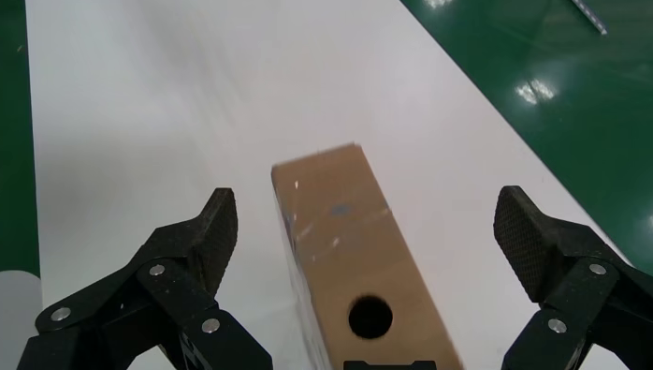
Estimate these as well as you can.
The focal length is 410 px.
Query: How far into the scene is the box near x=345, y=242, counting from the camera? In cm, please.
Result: 18.3 cm
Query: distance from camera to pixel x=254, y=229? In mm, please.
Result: 461 mm
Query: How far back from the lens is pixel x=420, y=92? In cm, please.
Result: 55.8 cm
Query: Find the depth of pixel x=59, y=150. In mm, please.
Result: 529 mm
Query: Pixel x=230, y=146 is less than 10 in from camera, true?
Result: no
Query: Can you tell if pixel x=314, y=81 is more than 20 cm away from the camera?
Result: yes
